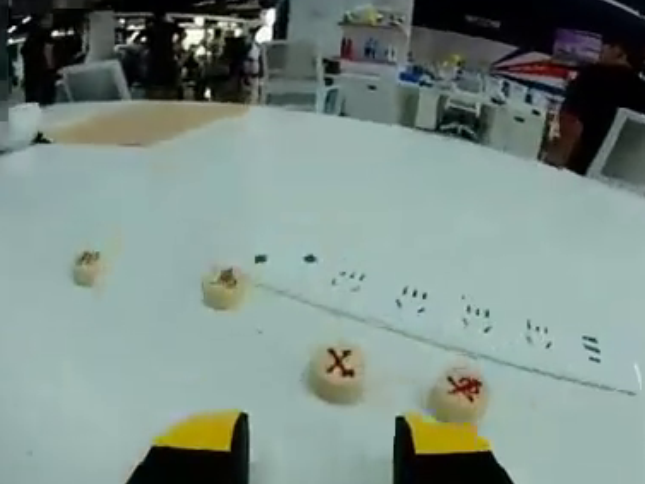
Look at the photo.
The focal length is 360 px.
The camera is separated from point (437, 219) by 332mm.
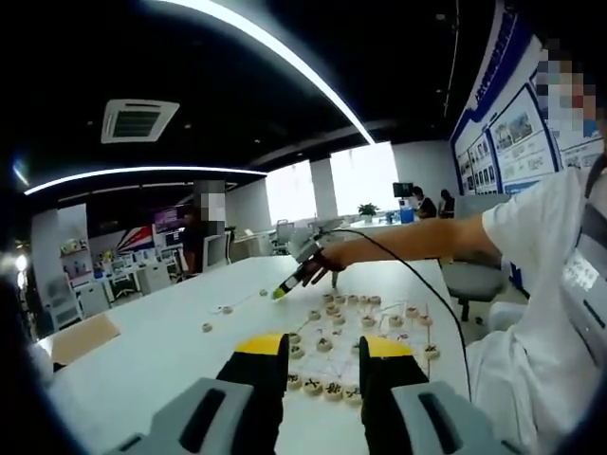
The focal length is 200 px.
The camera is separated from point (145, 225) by 3938mm.
